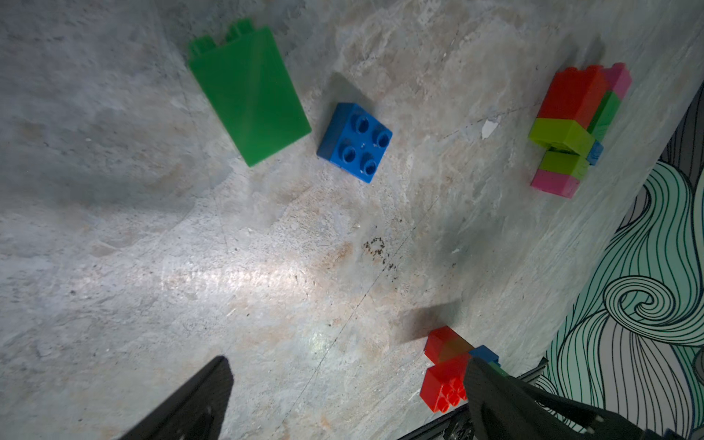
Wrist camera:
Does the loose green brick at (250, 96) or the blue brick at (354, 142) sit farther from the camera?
The blue brick
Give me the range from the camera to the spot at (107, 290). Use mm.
122 millimetres
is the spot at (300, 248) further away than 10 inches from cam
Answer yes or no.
No
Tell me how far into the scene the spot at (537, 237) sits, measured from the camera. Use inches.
13.6 inches
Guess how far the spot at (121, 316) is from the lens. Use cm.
12.9 centimetres
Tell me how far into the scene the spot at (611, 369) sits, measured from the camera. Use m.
0.573 metres
